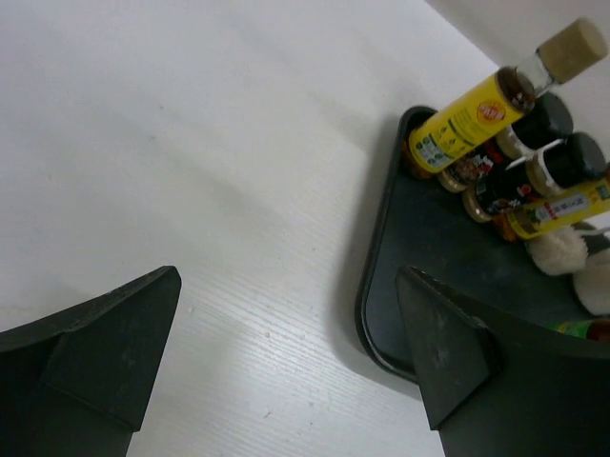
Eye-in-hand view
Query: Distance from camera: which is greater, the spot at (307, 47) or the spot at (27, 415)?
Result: the spot at (307, 47)
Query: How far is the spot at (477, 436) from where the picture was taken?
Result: 8.4 cm
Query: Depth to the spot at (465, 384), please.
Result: 8.9 cm
